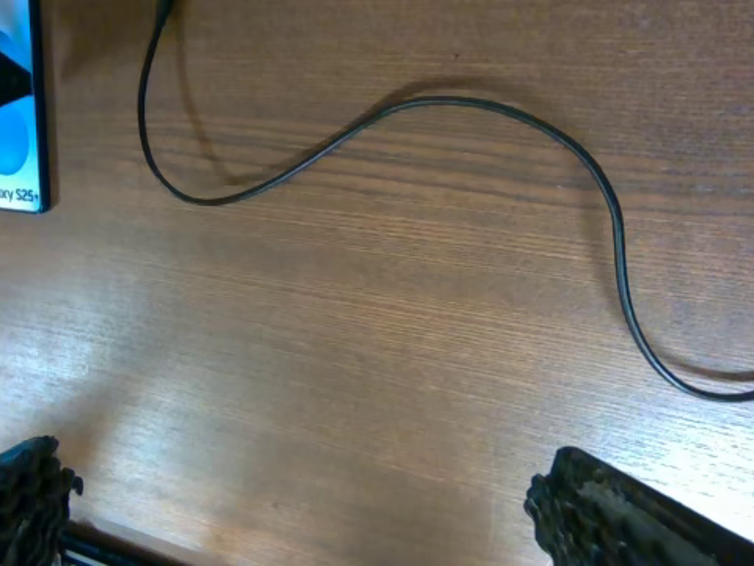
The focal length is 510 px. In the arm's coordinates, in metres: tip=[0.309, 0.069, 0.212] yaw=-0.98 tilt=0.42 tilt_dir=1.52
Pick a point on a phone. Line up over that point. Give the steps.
Phone: pixel (10, 172)
Where the gripper would land: (437, 276)
Offset right in the image ≈ -0.324 m
Offset up in the image ≈ 0.063 m
Image right, in the arm's axes = (cos(yaw), sin(yaw)) = (cos(-0.98), sin(-0.98)) = (0.557, -0.830)
Image up, in the arm's axes = (-sin(yaw), cos(yaw)) = (0.830, 0.557)
Move = offset right · image right + offset up · image up = -0.324 · (0.557, -0.830) + 0.063 · (0.830, 0.557) = (-0.128, 0.304) m
New position = tip + move = (0.309, 0.069) + (-0.128, 0.304) = (0.181, 0.373) m
Distance to move = √((-0.128)² + 0.304²) = 0.330 m
Lined up already (within 0.02 m)? 0.330 ≥ 0.02, so no
